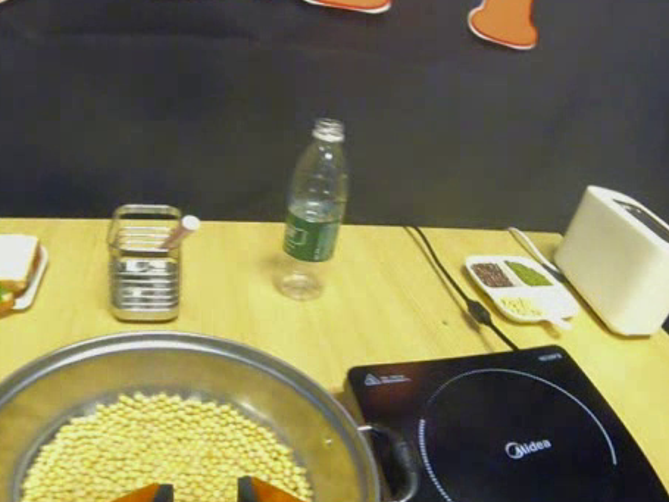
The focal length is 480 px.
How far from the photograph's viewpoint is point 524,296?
0.618 m

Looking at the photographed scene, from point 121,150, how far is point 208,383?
44.8cm

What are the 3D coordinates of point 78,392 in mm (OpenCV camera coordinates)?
(-193, 128, 311)

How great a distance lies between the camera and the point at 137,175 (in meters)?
0.654

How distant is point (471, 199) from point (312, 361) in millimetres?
460

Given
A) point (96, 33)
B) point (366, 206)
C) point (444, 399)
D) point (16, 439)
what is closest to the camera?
point (16, 439)

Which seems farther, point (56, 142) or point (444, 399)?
point (56, 142)

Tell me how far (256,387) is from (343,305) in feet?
0.707

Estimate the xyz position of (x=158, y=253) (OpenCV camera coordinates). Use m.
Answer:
(-0.178, 0.003, 0.451)

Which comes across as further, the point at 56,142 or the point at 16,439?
the point at 56,142

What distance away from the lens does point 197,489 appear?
0.284 metres

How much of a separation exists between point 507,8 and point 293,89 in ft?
1.158

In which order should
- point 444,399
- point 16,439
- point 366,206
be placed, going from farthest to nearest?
point 366,206 > point 444,399 > point 16,439

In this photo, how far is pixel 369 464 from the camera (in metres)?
0.283

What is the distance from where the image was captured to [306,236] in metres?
0.513

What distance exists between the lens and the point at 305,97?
619 millimetres

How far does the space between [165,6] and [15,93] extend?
26.3cm

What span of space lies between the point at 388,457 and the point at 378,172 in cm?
49.7

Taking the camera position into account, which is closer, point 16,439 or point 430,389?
point 16,439

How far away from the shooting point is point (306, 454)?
32.6cm

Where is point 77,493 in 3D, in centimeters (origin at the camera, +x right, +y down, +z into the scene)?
(-16.6, 19.7, 25.1)

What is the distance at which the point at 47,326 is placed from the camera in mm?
403

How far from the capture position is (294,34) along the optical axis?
0.562 meters
